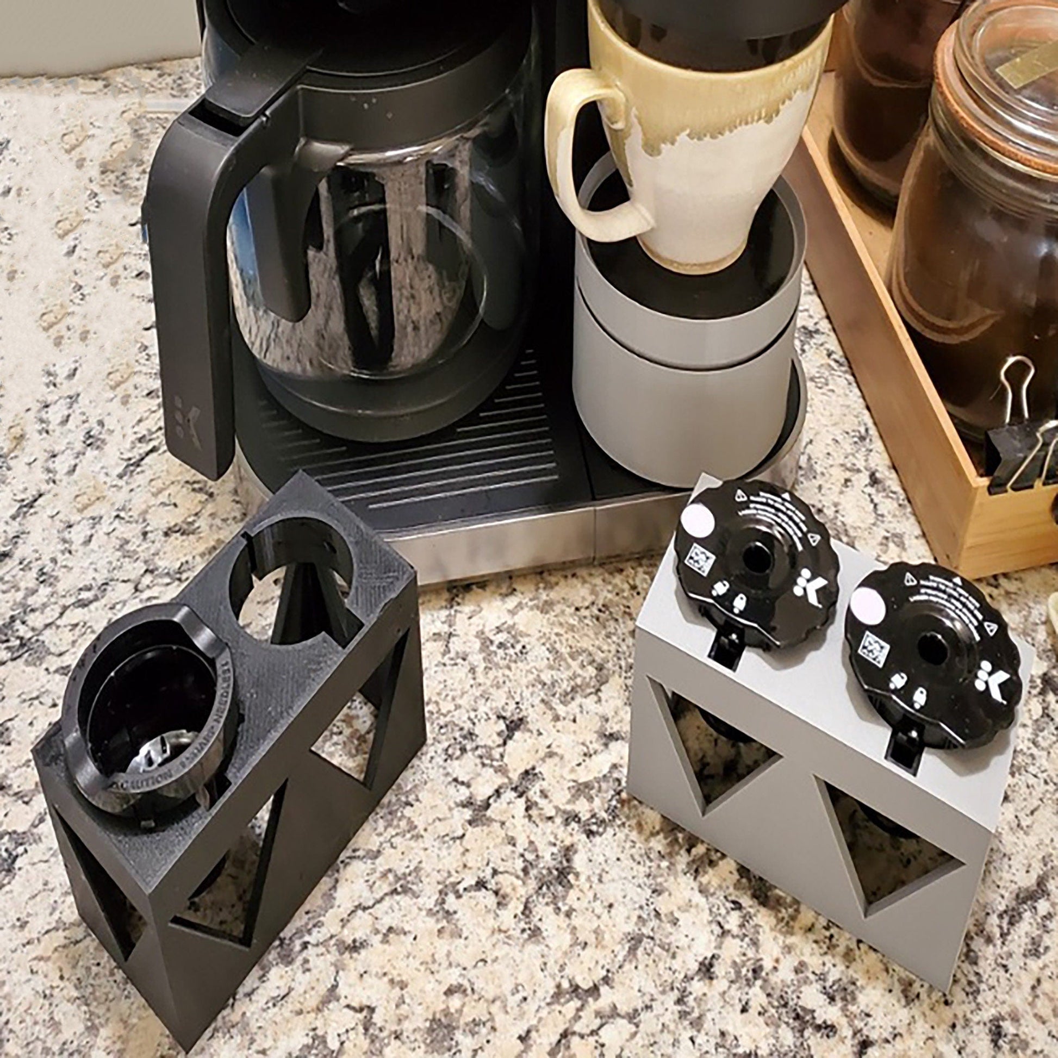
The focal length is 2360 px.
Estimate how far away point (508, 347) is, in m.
0.890
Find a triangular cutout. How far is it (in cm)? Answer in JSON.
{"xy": [236, 881], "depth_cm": 79.3}
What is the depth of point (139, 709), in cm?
75.3
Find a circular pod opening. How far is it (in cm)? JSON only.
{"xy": [149, 713], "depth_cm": 75.7}
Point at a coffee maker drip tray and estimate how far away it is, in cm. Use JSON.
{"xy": [484, 479], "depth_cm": 86.5}
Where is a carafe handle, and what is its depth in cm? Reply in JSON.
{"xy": [201, 235], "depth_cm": 72.0}
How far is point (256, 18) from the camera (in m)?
0.766
